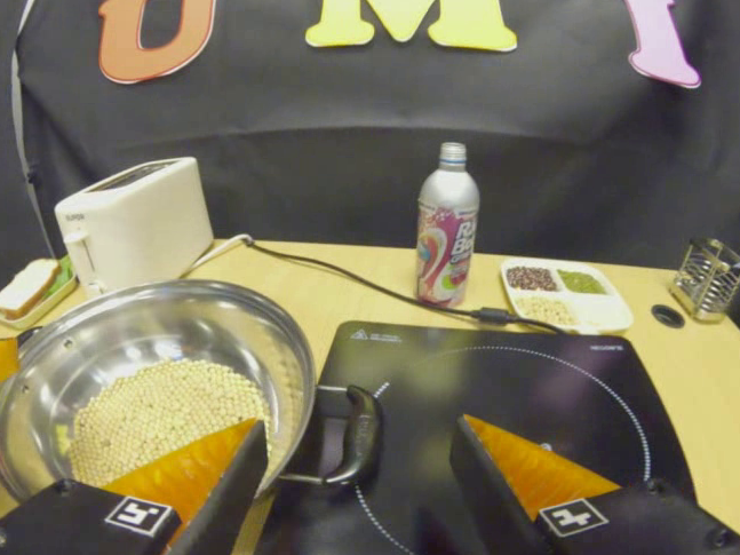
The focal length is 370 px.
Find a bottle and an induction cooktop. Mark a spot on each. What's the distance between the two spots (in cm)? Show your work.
Bottle: pixel (446, 226), depth ≈ 36.8 cm
Induction cooktop: pixel (493, 404), depth ≈ 23.8 cm
Difference across the image ≈ 16.7 cm
Depth difference = 36.8 − 23.8 = 13.0 cm
Total distance = √(difference across the image² + depth difference²) = √(16.7² + 13.0²) = 21.2 cm
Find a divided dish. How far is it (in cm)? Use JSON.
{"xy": [564, 293], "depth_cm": 41.0}
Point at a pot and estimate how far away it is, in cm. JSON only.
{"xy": [148, 385], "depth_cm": 29.3}
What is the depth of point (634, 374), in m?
0.236
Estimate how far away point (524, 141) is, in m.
0.534
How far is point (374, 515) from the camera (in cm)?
16.9
